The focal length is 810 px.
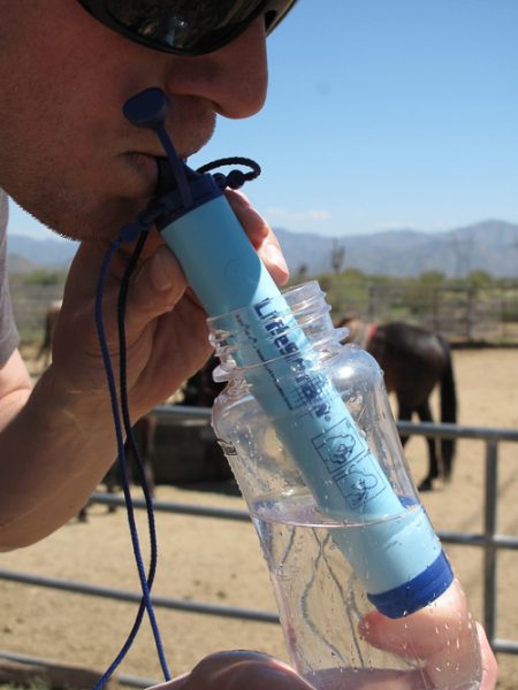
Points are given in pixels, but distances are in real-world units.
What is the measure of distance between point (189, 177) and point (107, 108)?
132mm

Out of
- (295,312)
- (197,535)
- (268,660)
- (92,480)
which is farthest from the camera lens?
(197,535)

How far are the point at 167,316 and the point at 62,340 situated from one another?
0.56 ft

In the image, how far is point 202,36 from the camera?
37.4 inches

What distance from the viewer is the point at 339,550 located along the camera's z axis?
0.84 meters

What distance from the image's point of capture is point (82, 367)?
1.19 meters

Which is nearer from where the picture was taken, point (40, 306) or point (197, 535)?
point (197, 535)

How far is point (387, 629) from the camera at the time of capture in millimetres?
815

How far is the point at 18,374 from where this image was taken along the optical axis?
154 centimetres

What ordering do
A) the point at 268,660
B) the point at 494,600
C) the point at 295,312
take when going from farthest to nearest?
the point at 494,600, the point at 295,312, the point at 268,660

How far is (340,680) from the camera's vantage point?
30.8 inches

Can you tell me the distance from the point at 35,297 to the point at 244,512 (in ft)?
66.1

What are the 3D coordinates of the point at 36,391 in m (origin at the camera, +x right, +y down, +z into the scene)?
(-0.36, 0.07, 1.30)

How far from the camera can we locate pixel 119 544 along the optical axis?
611 cm

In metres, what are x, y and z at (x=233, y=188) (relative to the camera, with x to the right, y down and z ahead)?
(-0.03, -0.19, 0.99)

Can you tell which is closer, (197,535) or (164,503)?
(164,503)

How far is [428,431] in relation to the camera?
336 cm

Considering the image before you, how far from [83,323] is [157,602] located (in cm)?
268

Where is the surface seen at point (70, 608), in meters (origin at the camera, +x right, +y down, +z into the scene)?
(-1.12, 1.57, 4.84)

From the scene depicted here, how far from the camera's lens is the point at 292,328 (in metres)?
0.86

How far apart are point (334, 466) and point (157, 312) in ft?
1.12

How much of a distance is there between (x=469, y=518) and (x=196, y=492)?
260 cm
